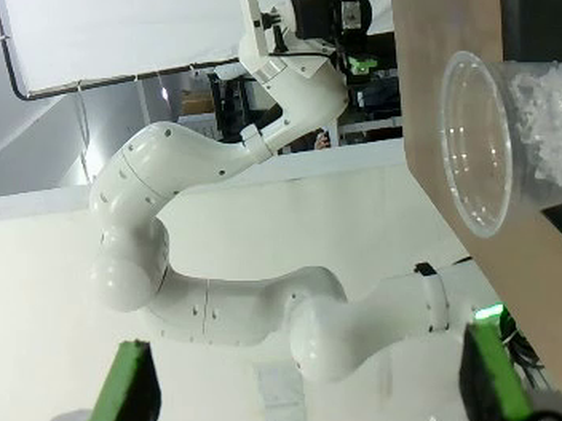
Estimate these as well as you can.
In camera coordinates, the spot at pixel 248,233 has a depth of 6.3 ft.
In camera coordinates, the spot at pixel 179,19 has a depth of 7.4 ft.
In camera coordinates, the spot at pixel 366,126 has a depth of 9.5 ft.
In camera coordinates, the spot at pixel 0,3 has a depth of 7.1 ft.
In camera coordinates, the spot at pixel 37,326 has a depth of 6.9 ft.
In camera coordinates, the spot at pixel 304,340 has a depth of 2.8 ft.
